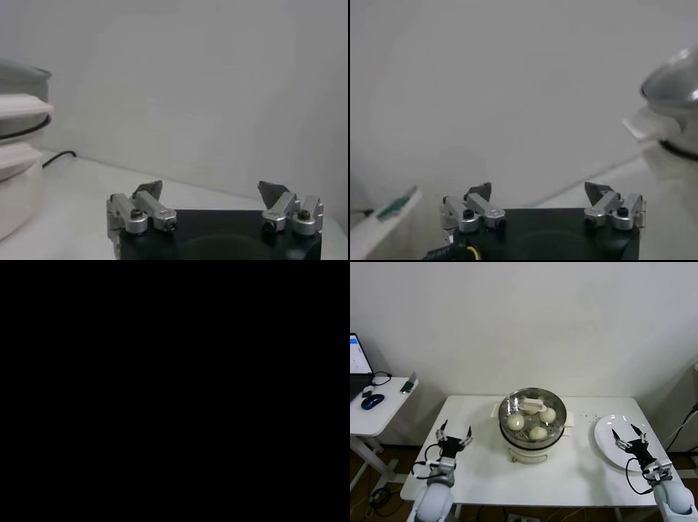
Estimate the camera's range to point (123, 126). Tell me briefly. Around 0.623 meters.
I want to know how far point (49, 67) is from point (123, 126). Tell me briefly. Looks like 0.239 meters.
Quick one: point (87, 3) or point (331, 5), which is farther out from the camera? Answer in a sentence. It's point (87, 3).
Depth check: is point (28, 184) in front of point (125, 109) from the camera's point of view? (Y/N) Y
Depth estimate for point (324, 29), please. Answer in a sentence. It's 0.463 meters away.
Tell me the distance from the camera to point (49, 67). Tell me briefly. Roughly 0.655 meters.
